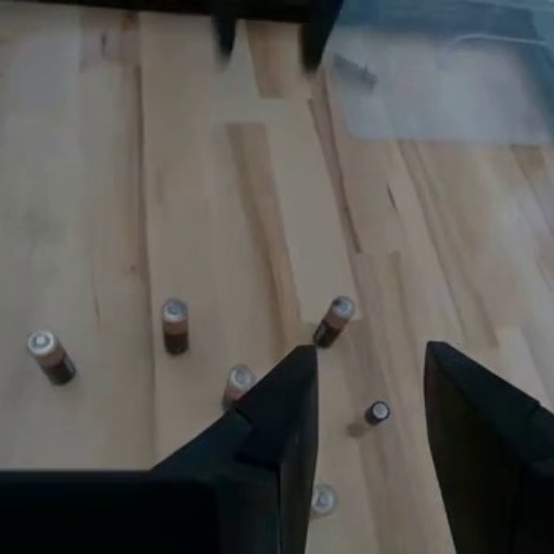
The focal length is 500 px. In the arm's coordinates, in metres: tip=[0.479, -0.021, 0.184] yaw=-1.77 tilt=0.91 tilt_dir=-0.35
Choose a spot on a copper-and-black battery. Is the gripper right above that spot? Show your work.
Copper-and-black battery: pixel (48, 351)
Going straight down, the gripper lands at: (266, 490)
Offset right in the image ≈ -0.111 m
Offset up in the image ≈ 0.051 m
Image right, in the arm's axes = (cos(yaw), sin(yaw)) = (cos(-1.77), sin(-1.77)) = (-0.198, -0.980)
Image up, in the arm's axes = (-sin(yaw), cos(yaw)) = (0.980, -0.198)
Move = offset right · image right + offset up · image up = -0.111 · (-0.198, -0.980) + 0.051 · (0.980, -0.198) = (0.072, 0.099) m
New position = tip + move = (0.479, -0.021) + (0.072, 0.099) = (0.551, 0.078) m
Length of the move = √(0.072² + 0.099²) = 0.122 m
Lined up (within 0.02 m)? 0.122 ≥ 0.02, so no
